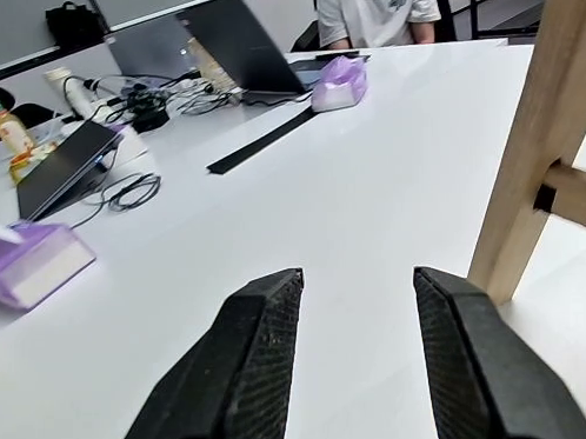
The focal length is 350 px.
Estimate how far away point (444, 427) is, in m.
0.074
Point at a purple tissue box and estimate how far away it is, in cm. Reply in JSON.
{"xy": [15, 274], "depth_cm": 40.2}
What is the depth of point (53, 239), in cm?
42.9
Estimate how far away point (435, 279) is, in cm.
8.4
